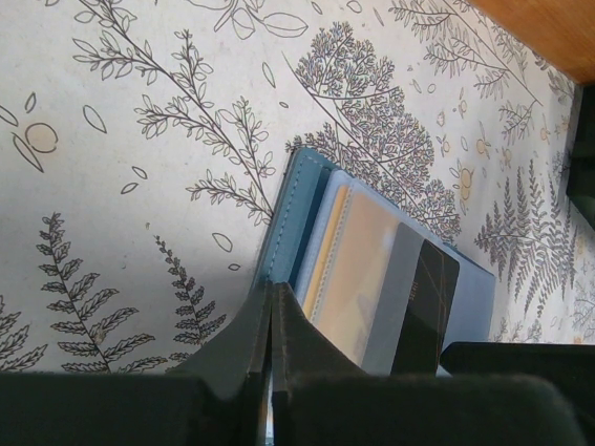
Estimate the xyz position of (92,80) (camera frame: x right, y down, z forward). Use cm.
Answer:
(-5.3, -3.7, 11.6)

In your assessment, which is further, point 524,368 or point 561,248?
point 561,248

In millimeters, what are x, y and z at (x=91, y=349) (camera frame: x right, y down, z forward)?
(-54, 33, 115)

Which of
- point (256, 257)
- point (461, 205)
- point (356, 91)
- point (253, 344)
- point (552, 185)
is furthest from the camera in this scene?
point (552, 185)

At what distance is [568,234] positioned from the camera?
342 millimetres

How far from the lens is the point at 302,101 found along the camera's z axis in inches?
6.48

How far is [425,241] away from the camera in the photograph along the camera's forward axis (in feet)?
0.645

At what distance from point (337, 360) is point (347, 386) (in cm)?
5.4

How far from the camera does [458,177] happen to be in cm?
23.7

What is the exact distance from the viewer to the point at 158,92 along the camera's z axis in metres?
0.128

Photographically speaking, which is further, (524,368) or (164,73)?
(524,368)

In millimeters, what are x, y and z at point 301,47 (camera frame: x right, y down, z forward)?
(1, -63, 164)

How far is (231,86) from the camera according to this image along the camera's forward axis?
14.4 centimetres

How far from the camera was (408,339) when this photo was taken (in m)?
0.188

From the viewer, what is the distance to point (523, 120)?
0.288 m

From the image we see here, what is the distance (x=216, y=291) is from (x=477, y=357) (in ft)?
0.415

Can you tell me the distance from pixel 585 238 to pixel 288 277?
317 mm

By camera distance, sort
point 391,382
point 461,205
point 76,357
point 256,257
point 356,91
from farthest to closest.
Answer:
point 461,205 > point 356,91 > point 256,257 > point 76,357 > point 391,382

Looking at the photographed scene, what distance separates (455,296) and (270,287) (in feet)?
0.369

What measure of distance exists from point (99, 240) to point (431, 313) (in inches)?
5.62

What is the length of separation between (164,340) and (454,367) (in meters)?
0.136

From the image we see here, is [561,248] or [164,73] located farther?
[561,248]

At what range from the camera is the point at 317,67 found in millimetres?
170
